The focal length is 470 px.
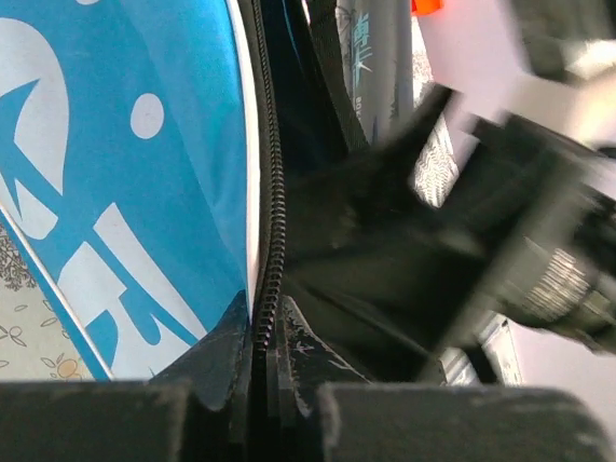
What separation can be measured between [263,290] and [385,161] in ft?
0.441

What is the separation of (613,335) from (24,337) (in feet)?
1.041

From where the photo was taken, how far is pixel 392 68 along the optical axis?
0.502 metres

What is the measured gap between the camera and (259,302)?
10.8cm

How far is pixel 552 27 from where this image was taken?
0.565 ft

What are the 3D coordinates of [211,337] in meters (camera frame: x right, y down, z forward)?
(-0.022, 0.024, 0.102)

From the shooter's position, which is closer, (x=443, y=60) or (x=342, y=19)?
(x=342, y=19)

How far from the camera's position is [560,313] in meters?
0.190

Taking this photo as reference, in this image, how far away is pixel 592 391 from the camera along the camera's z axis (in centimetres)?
71.8

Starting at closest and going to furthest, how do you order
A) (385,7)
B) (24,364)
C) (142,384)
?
(142,384) → (24,364) → (385,7)

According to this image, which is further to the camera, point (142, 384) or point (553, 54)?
point (553, 54)

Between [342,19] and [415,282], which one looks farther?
[342,19]

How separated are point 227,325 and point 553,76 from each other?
15.1 cm

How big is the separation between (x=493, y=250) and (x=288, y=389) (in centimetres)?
10.1

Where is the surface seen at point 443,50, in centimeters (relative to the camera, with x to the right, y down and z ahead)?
(19.0, -25.4, 67.3)

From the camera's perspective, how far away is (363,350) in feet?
0.551

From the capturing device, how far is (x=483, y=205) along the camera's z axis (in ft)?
0.497

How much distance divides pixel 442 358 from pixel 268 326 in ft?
0.269

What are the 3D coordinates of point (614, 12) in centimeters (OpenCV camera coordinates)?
(9.9, -7.1, 15.9)

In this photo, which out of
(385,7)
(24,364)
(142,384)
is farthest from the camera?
(385,7)

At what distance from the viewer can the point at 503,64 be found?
63.5cm

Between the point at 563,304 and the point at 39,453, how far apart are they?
197mm

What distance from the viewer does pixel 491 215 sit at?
0.151 metres
